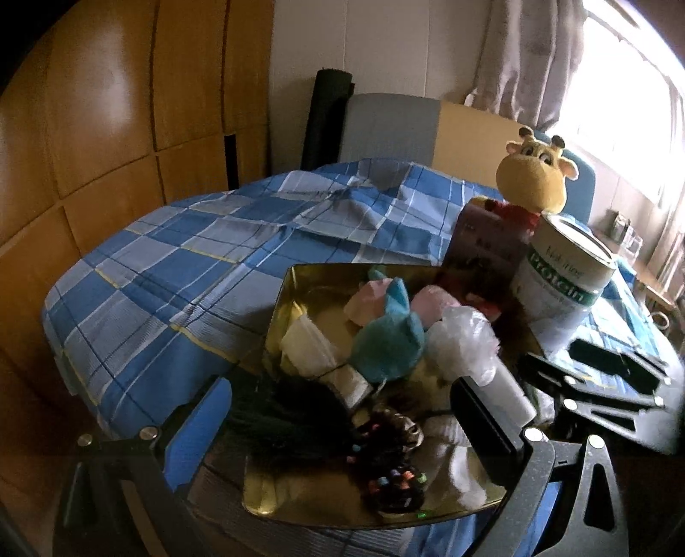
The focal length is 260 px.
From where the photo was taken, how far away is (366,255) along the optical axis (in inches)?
16.77

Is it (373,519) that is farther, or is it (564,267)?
(564,267)

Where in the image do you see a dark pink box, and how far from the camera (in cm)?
(484, 244), 30.7 cm

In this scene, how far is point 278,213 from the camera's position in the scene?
1.814 ft

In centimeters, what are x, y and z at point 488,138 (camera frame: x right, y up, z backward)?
(55.9, 60.7, -73.4)

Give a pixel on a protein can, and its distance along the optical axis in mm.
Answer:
(561, 283), 211 mm

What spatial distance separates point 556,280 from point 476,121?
873 millimetres

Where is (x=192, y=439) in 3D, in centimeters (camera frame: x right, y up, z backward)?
(-5.0, -4.7, -7.0)

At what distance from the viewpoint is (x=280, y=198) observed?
25.01 inches

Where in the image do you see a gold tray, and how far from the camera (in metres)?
[278,326], 0.263 metres

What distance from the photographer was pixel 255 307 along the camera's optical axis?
1.075 feet

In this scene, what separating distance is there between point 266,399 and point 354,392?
0.073 metres

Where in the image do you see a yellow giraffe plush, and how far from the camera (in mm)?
(531, 180), 240 mm

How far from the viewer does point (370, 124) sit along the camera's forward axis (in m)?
0.857

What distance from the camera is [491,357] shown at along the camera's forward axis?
17.3 centimetres

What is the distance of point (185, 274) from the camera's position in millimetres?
377

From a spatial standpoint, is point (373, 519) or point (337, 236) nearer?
point (373, 519)

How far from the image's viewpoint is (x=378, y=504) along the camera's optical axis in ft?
0.470

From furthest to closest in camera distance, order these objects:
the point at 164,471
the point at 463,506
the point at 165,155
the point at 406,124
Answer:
the point at 406,124, the point at 165,155, the point at 463,506, the point at 164,471

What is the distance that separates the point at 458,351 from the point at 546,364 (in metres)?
0.068

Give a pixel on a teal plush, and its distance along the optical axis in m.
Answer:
(390,343), 0.213 m

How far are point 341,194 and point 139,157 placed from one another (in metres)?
0.677
